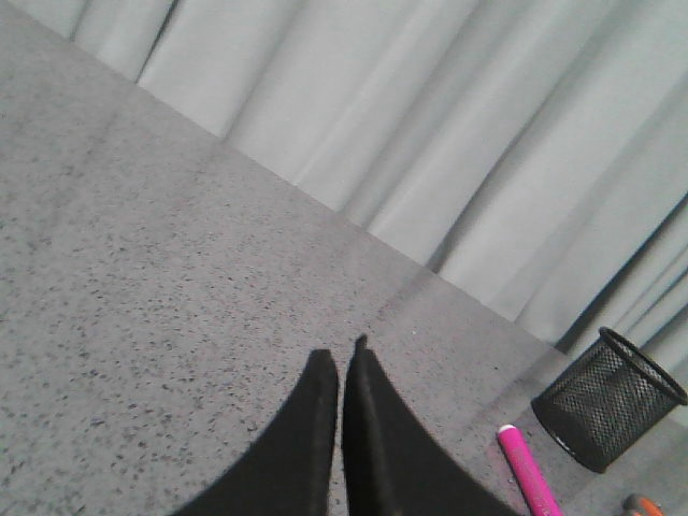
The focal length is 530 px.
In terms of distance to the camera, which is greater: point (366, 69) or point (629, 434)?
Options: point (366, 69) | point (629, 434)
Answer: point (366, 69)
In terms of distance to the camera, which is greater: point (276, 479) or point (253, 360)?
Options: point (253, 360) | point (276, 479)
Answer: point (253, 360)
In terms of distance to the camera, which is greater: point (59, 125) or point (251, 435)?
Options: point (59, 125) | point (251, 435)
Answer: point (59, 125)
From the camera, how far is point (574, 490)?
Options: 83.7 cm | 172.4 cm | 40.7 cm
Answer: 40.7 cm
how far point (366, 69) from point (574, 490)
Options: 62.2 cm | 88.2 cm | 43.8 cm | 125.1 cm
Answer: 43.8 cm
